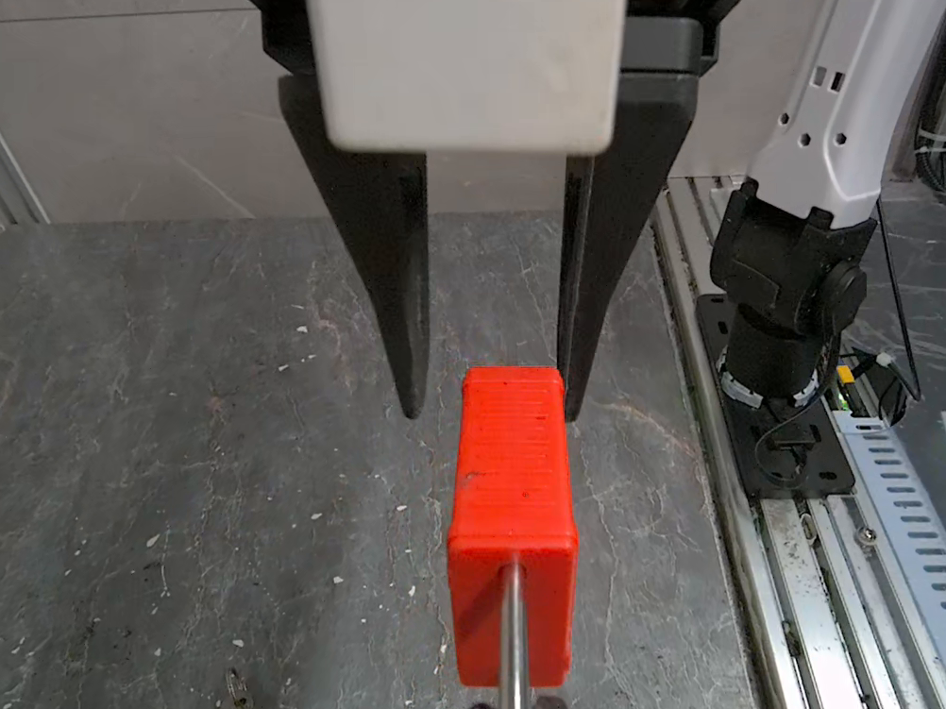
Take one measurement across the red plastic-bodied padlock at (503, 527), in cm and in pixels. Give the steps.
Actual size ~ 1.9 cm
Edge pixels: (449, 527), (575, 527)
Size in the image = 575 - 449 = 126 px
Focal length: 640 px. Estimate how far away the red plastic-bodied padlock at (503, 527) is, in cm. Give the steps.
Depth = focal length * actual size / size in the image = 640 * 1.9 / 126 = 9.7 cm
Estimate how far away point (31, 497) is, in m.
0.444
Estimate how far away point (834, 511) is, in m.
0.406
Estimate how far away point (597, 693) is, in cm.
33.7
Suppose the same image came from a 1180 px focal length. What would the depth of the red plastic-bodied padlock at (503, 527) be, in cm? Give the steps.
Depth = focal length * actual size / size in the image = 1180 * 1.9 / 126 = 17.8 cm
